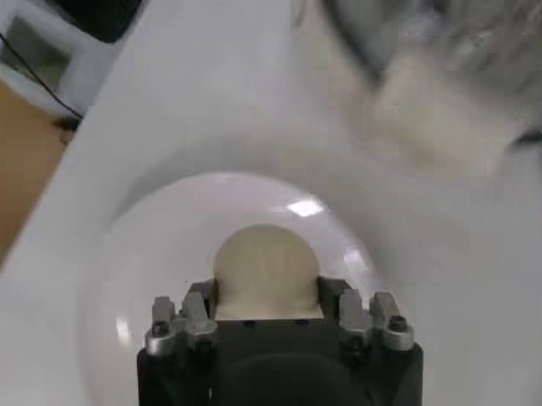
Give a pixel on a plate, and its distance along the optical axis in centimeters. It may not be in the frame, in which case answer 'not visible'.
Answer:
[147, 287], 37.3cm
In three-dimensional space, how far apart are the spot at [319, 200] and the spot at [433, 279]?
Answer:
15.6cm.
